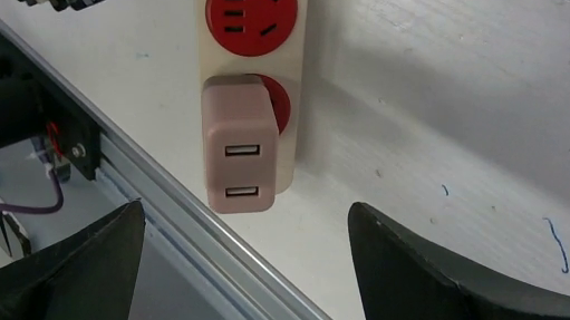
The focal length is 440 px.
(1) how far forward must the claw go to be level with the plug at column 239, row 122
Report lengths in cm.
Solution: 2.9 cm
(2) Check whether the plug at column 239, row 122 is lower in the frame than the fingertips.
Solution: no
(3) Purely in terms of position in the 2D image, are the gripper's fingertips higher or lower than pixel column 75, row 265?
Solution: higher
